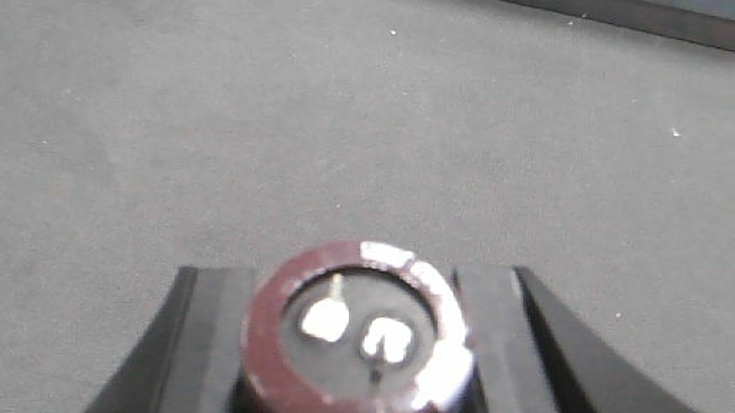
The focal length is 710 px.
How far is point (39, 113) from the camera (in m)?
0.643
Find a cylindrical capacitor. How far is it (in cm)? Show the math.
Location: (358, 357)
Edges: (243, 367), (472, 367)
Size in the image = 472 − 243 = 229 px
Physical size ≈ 2.8 cm
Distance = focal length × physical size / size in the image = 710 × 2.8 / 229 = 8.7 cm
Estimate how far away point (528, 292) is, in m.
0.105
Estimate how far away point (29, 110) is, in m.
0.645
